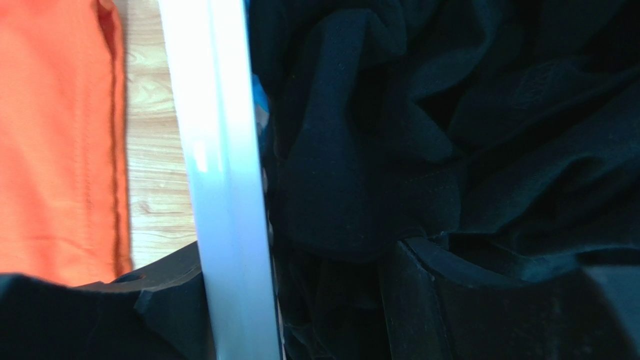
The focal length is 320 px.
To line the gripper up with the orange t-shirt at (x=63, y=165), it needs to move six inches to the left.
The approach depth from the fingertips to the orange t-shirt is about two inches.
